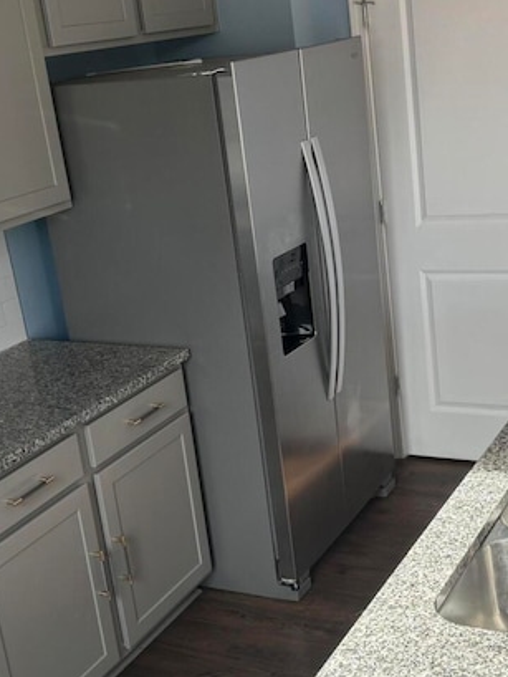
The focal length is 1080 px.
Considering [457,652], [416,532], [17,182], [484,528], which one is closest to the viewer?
[457,652]

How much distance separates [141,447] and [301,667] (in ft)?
2.62

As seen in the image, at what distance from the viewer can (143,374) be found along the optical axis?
3.20 m

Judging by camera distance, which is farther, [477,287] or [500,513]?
[477,287]

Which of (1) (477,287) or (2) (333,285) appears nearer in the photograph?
(2) (333,285)

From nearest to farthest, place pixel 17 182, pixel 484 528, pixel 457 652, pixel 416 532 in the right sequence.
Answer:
pixel 457 652 → pixel 484 528 → pixel 17 182 → pixel 416 532

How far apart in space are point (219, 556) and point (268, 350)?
0.78 m

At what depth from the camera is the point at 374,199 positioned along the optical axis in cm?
405

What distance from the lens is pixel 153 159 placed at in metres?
3.24

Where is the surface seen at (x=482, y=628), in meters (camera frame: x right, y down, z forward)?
(0.35, 0.45, 1.65)

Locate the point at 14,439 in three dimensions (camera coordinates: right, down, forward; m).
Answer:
(-0.60, 0.26, 2.75)

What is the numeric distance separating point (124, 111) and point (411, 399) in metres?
1.80

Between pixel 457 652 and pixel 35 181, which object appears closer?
pixel 457 652

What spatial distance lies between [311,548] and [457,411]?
1.04 meters

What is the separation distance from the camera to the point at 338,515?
3762 millimetres

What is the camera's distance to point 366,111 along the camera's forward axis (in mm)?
3845

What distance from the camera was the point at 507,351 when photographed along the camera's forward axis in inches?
163

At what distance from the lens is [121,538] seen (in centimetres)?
313

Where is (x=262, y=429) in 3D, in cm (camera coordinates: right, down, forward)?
(3, 28, 334)

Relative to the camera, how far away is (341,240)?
3.71 meters

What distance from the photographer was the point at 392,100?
406cm

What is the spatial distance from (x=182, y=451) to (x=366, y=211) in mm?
1132

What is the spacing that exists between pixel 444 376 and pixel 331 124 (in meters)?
1.21
